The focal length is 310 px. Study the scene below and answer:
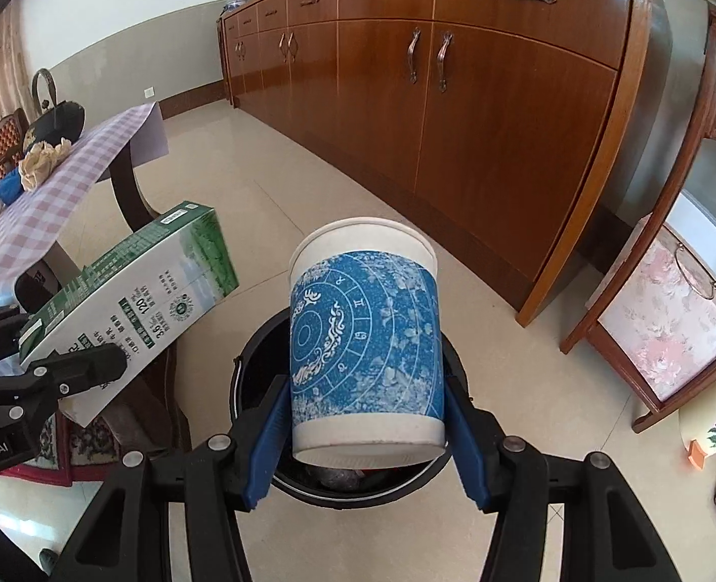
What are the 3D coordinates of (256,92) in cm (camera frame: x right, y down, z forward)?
(-57.0, -111.3, 142.0)

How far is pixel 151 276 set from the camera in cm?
12.3

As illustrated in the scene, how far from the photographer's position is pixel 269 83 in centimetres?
121.9

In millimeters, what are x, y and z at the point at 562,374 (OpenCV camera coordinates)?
(439, 177, 547)

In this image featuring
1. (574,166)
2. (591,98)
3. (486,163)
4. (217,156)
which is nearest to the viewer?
(591,98)

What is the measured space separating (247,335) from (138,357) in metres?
0.514

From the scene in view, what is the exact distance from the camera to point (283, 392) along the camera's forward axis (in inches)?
4.08

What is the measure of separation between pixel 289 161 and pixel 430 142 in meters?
0.701

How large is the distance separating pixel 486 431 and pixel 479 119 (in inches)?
23.54

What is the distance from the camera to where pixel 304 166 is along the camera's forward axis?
1117 millimetres

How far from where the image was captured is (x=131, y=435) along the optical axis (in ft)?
1.017

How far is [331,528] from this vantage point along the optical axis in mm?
380

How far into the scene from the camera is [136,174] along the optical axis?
1.245m

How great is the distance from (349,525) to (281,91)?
1.521 metres

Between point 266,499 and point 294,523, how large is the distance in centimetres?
6.1

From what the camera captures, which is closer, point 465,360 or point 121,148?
point 121,148

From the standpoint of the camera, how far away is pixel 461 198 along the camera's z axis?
0.649 m

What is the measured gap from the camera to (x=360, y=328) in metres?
0.099

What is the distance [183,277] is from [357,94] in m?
0.843

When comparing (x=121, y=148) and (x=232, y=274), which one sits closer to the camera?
(x=232, y=274)

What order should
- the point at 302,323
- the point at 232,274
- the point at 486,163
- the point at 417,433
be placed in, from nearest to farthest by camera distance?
the point at 417,433 < the point at 302,323 < the point at 232,274 < the point at 486,163

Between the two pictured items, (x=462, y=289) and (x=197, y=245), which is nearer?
(x=197, y=245)

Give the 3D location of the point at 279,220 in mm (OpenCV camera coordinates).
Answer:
(-231, -207, 882)
